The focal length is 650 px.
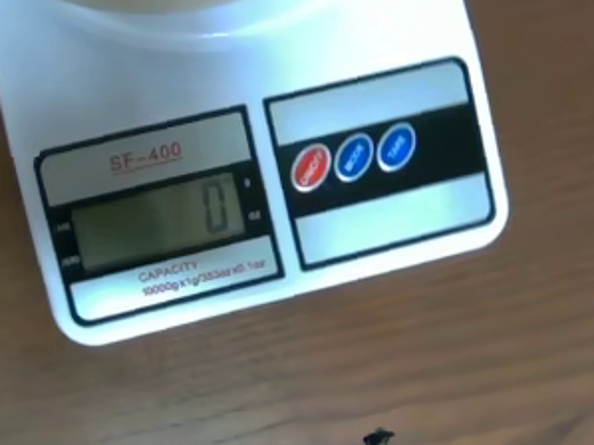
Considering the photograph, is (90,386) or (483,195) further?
(483,195)

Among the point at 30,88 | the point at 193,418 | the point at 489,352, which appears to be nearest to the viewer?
the point at 30,88

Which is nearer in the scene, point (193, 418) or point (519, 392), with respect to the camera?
point (193, 418)

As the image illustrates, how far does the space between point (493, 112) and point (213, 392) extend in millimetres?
139

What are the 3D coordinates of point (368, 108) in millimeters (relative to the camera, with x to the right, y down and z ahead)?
(21, -36, 213)

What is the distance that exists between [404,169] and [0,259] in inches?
5.25

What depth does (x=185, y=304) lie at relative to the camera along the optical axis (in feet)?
0.65

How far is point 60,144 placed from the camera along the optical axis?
0.615 feet

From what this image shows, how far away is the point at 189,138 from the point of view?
0.20 metres

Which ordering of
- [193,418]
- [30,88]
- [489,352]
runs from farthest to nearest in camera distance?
[489,352] > [193,418] > [30,88]

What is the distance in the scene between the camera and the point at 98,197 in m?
0.19

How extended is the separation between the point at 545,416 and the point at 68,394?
0.531ft

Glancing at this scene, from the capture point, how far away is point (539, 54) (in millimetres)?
254

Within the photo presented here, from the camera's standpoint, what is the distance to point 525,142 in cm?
24.8

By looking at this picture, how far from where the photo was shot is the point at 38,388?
0.20 meters

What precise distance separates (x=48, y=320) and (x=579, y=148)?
19.5 cm

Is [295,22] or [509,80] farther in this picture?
[509,80]

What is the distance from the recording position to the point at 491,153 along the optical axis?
0.735 feet

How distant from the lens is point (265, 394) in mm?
214

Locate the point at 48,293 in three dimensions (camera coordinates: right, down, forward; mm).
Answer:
(-75, 21, 186)

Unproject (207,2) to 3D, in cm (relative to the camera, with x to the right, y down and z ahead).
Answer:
(-2.1, -5.0, 15.0)

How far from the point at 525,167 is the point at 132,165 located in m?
0.14

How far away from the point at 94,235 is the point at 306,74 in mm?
83
